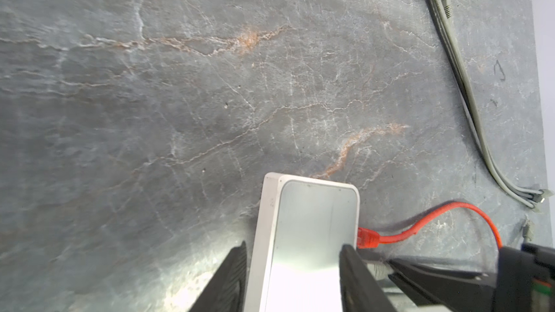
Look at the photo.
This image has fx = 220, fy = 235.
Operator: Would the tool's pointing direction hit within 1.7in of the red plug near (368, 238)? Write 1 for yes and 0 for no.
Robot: 0
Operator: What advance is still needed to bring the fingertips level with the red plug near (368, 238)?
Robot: The approach depth from the fingertips to the red plug near (368, 238) is about 60mm.
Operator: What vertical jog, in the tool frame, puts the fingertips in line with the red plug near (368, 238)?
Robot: For the arm to point straight at the red plug near (368, 238), its up/down shift in gripper coordinates is 60mm down.
